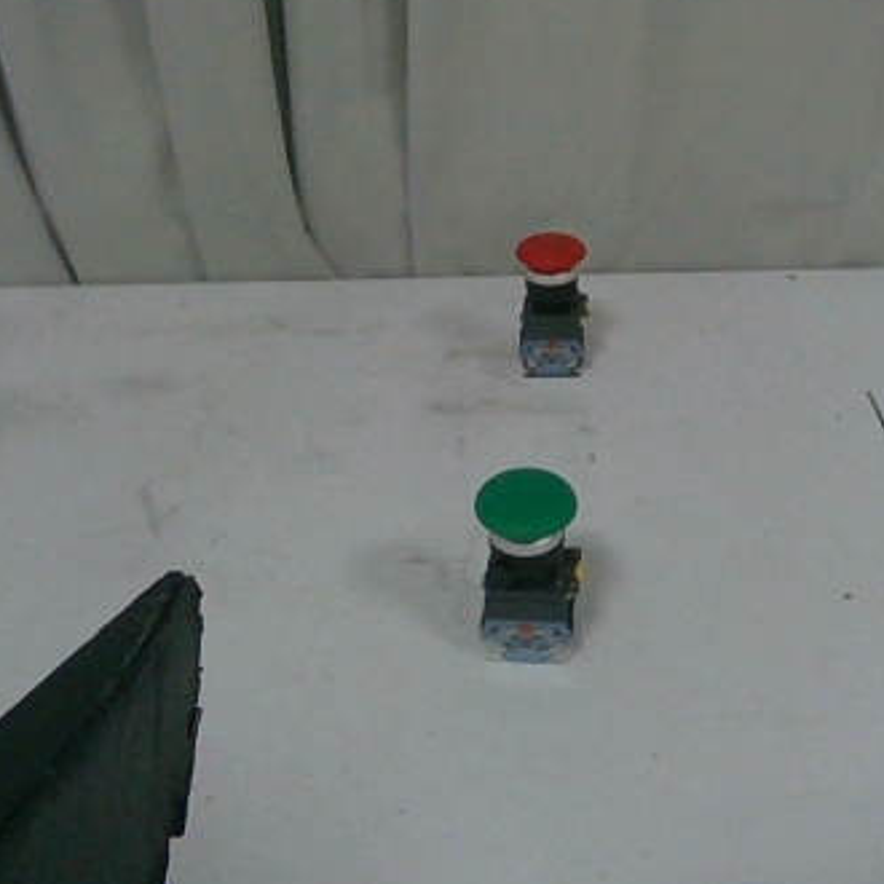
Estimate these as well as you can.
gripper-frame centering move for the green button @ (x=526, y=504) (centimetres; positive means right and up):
[-0.2, -18.2]
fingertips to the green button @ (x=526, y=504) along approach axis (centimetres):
23.6
